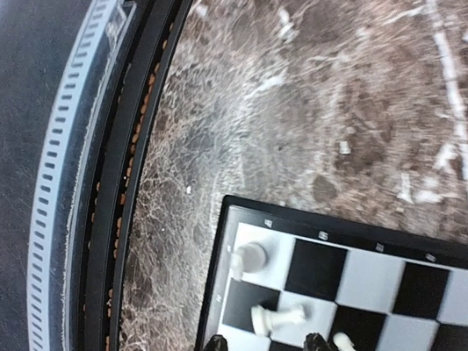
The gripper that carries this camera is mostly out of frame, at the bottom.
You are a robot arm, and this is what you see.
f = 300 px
> Sideways, where's the board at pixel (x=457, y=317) compared to the fingertips?
right 11.3 cm
> What is the distance between the camera and the board?
14.2 cm
